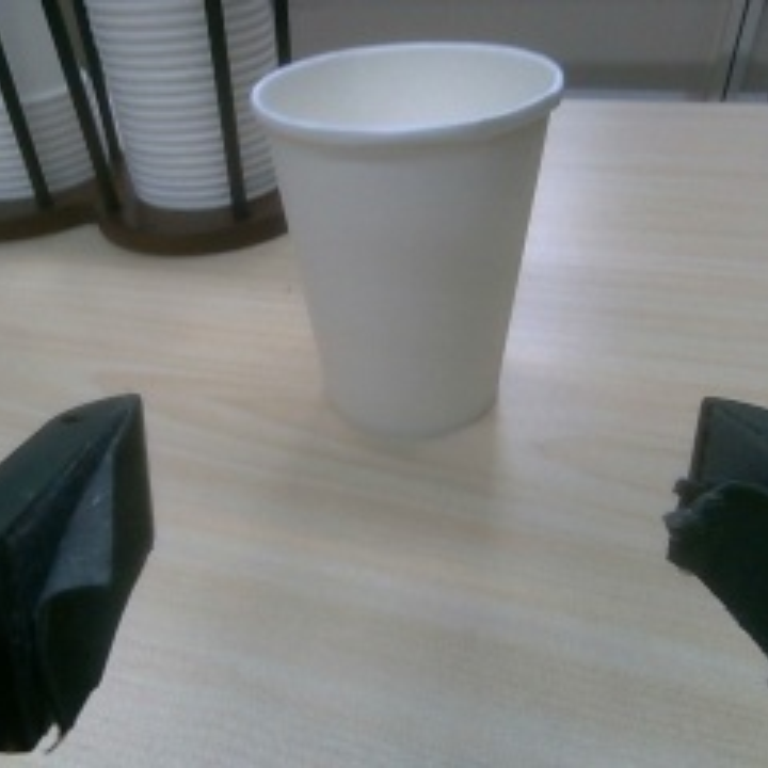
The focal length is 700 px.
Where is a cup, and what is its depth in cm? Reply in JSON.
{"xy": [411, 225], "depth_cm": 15.5}
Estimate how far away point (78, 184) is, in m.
0.343
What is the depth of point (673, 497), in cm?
17.2
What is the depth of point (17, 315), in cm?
27.1
